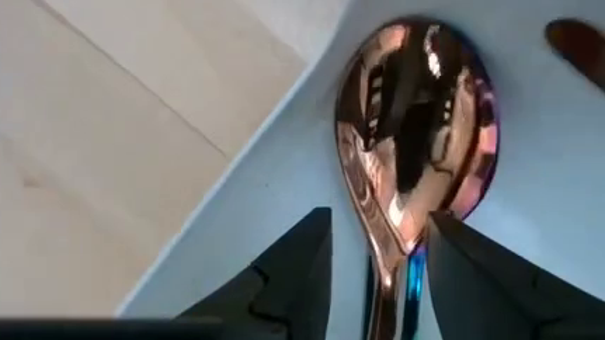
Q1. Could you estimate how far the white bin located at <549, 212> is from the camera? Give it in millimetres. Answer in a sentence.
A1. Along the camera's viewing axis, the white bin located at <549, 212> is 151 millimetres out.

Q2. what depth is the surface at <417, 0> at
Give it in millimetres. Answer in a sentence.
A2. The surface at <417, 0> appears at a camera distance of 153 millimetres.

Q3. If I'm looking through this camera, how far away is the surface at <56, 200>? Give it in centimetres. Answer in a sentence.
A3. The camera sees the surface at <56, 200> at a depth of 16.0 centimetres.

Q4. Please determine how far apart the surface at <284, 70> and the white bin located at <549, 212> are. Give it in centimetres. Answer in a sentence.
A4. The real-world distance between the surface at <284, 70> and the white bin located at <549, 212> is approximately 10.4 centimetres.

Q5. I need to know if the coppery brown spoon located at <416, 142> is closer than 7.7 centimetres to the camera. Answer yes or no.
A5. no

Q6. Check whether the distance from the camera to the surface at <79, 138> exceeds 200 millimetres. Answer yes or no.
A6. no

